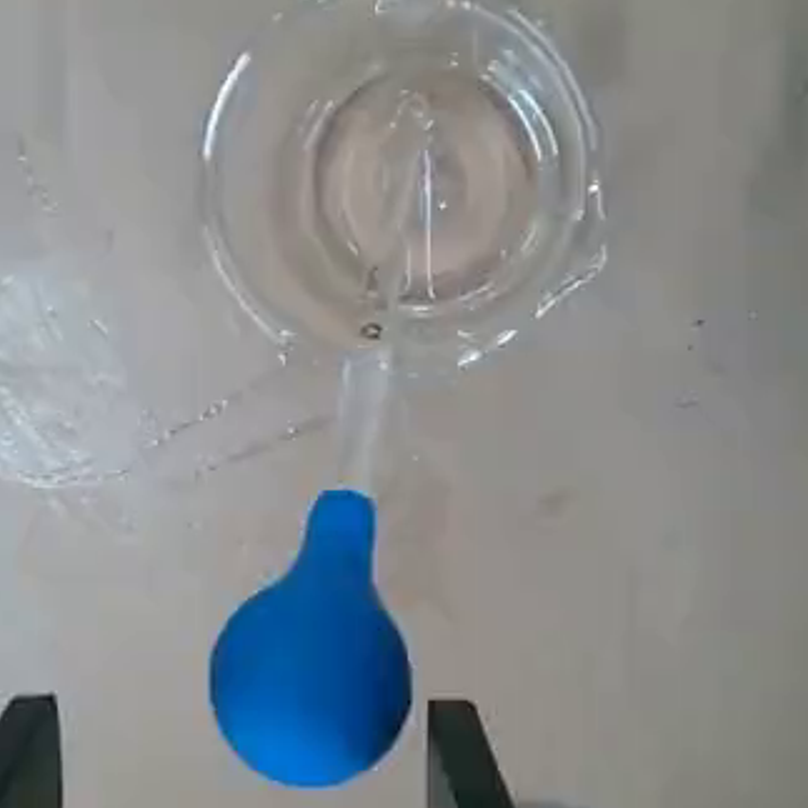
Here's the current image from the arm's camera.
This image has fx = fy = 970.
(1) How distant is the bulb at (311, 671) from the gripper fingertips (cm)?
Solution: approx. 1.7 centimetres
